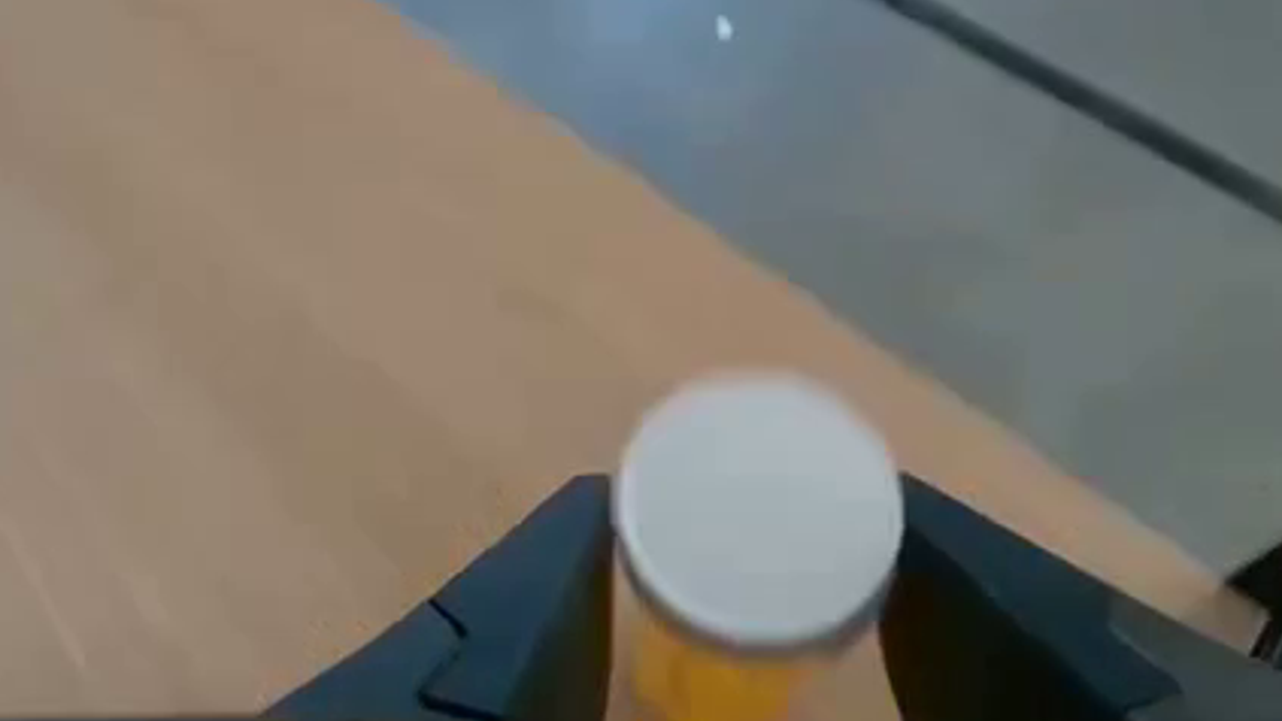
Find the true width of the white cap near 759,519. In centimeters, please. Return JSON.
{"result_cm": 2.5}
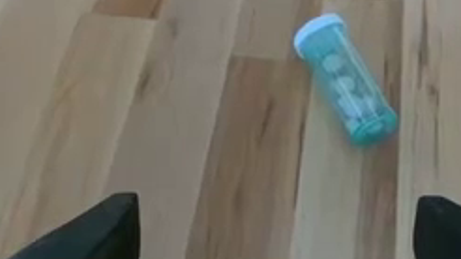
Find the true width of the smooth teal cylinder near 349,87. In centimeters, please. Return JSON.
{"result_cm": 2.5}
